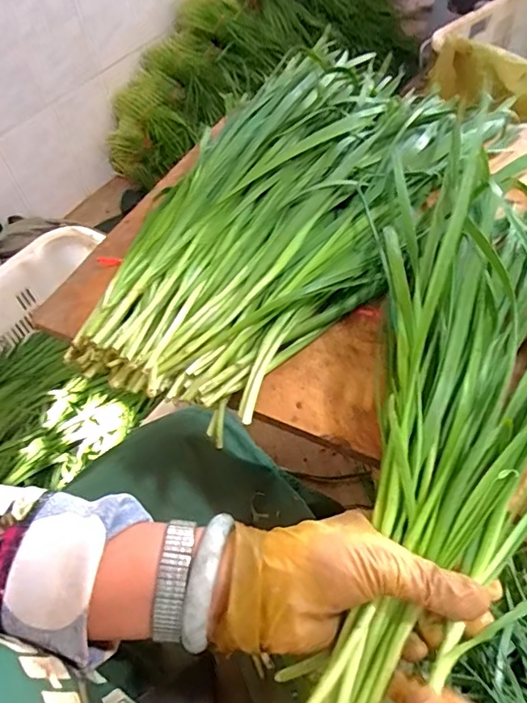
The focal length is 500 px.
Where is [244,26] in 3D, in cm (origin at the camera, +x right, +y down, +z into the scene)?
(-6.0, -102.4, 155.9)

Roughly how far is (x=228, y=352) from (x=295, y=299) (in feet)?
0.22

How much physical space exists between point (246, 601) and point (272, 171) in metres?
0.36

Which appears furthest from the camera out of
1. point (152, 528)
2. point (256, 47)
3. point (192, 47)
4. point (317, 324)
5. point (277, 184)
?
point (256, 47)

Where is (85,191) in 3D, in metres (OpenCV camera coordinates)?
(-0.545, -0.491, 1.516)

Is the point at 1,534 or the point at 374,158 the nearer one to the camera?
the point at 1,534

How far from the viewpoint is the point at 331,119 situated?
1.643 ft

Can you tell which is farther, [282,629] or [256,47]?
[256,47]

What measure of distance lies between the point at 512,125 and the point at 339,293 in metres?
0.34

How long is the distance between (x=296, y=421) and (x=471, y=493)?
0.421ft

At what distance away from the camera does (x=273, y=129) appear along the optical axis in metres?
0.48

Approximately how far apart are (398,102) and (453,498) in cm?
44.9

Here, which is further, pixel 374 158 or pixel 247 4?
pixel 247 4

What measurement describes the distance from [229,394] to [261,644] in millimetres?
168

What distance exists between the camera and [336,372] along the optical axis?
38.6 cm

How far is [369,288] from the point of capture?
40.8 centimetres

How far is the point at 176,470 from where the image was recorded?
18.62 inches

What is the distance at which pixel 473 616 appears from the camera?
0.26 m

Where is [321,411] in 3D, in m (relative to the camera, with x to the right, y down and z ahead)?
(0.043, 0.045, 0.372)

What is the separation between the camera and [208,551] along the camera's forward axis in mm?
256

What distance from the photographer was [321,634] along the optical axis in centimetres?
26.7

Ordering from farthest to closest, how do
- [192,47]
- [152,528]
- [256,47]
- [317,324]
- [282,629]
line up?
[256,47]
[192,47]
[317,324]
[152,528]
[282,629]

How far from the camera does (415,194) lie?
47.4 cm
